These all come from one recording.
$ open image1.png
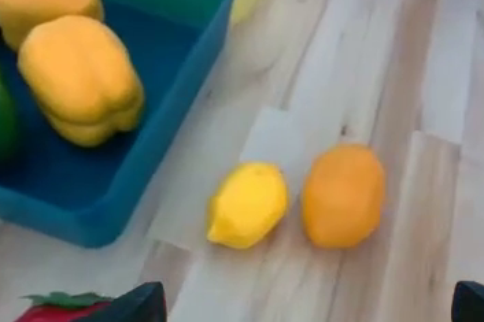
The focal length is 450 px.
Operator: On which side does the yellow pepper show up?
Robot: Left.
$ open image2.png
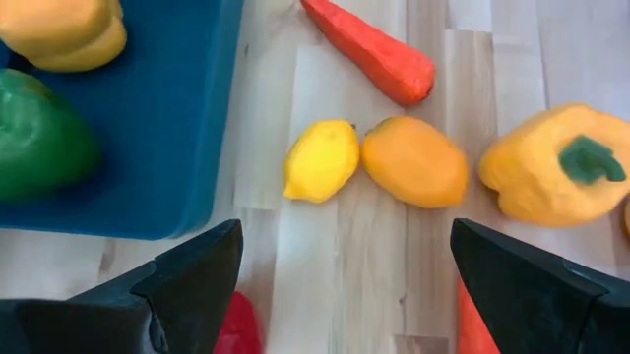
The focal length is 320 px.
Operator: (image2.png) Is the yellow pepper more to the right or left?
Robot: Right.
